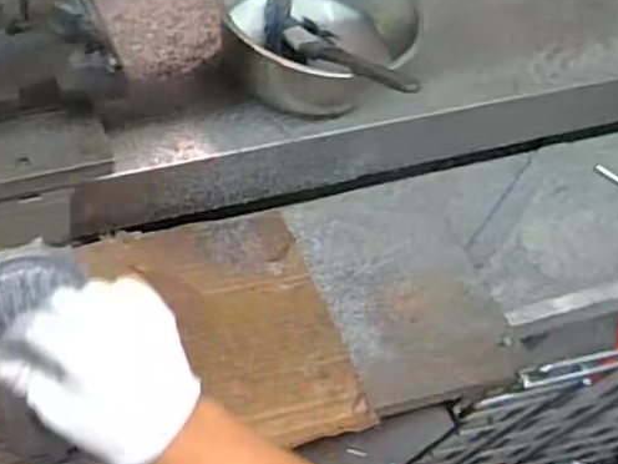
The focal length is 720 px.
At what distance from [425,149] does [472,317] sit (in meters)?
0.214

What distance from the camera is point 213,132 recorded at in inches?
26.40

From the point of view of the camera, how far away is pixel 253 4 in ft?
2.419

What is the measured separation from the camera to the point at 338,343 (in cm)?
61.7

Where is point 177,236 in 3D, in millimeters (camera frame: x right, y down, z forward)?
(-120, 4, 647)

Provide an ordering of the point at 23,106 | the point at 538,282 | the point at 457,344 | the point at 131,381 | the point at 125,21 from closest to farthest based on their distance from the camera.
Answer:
the point at 131,381 → the point at 23,106 → the point at 457,344 → the point at 125,21 → the point at 538,282

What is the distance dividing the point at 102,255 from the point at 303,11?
331 mm

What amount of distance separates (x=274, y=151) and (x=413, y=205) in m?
0.152

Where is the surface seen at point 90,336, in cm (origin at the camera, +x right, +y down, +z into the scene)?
(-12.8, 6.1, 40.8)

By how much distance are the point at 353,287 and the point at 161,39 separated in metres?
0.309

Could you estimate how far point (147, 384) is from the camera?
42.2cm

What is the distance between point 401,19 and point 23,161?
37.6 centimetres

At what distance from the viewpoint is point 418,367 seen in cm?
64.1

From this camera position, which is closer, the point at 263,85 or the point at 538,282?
the point at 263,85

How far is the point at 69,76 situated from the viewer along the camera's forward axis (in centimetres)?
56.7

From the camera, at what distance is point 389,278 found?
2.253ft

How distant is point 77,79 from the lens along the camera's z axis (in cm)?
56.9

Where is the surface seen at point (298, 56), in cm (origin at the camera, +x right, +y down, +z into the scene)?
(-1.3, -16.4, 69.0)

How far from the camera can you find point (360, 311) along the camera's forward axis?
2.156 feet

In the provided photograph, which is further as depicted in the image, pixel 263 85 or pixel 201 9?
pixel 201 9

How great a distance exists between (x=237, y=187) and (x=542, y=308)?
317mm

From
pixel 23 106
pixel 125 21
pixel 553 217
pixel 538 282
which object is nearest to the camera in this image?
pixel 23 106

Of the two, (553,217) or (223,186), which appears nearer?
(223,186)
